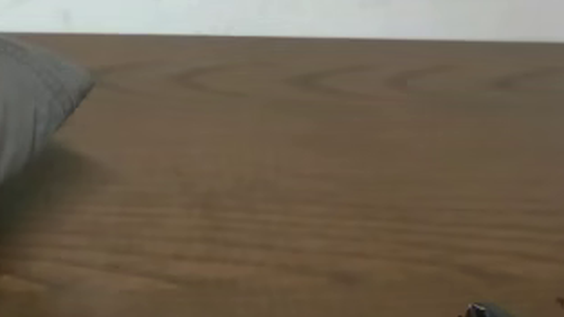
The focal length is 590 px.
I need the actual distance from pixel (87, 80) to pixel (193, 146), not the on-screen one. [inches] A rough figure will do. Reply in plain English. distance from pixel (87, 80) to pixel (193, 146) is roughly 6 inches
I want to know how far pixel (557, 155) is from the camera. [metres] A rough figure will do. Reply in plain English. Measured from the camera, pixel (557, 155) is 0.50 metres away.
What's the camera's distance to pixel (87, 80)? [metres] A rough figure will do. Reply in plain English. The estimated depth of pixel (87, 80) from the camera is 0.28 metres.
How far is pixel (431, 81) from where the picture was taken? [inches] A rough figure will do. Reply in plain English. The depth of pixel (431, 81) is 23 inches.
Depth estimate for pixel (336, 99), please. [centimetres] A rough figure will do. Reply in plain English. The z-distance from the camera to pixel (336, 99) is 52 centimetres.
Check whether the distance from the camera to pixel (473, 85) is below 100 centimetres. yes
